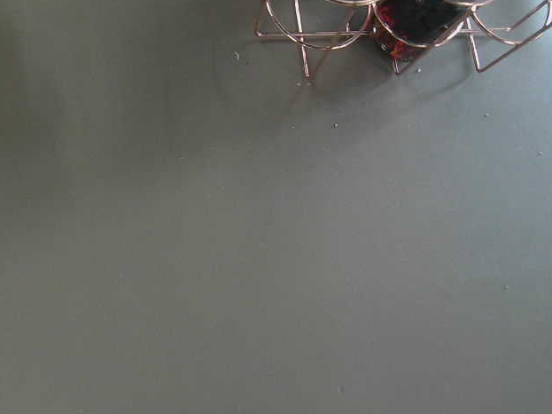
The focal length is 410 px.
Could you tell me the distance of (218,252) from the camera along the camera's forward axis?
346mm

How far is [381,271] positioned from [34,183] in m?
0.300

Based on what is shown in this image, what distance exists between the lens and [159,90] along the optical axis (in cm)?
35.4

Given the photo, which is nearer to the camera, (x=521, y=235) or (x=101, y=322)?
(x=101, y=322)

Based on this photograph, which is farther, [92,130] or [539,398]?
[539,398]

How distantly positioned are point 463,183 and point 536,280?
11.8 cm

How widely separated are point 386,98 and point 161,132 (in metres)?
0.211

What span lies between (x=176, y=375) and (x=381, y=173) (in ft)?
0.815

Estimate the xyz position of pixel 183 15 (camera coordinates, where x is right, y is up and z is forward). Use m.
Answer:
(-0.082, 0.170, 0.367)

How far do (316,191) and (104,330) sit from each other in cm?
20.9

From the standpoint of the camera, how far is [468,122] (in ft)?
1.333

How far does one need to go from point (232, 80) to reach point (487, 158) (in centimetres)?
25.8

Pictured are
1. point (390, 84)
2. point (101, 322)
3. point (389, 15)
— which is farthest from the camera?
point (390, 84)

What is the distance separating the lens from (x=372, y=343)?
1.182ft

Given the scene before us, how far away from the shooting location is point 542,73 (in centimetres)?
43.1

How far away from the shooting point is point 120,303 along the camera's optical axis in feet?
1.072

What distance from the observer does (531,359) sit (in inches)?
15.22

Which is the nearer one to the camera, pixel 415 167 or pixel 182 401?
pixel 182 401

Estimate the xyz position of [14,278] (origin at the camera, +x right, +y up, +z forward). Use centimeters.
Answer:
(-20.1, -5.5, 31.5)

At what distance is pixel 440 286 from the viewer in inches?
14.92

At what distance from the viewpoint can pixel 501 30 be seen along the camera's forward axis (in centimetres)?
42.5

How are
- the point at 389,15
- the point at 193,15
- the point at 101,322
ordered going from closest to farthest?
the point at 101,322, the point at 389,15, the point at 193,15

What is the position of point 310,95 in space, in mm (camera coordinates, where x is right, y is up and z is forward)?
(32, 103, 379)
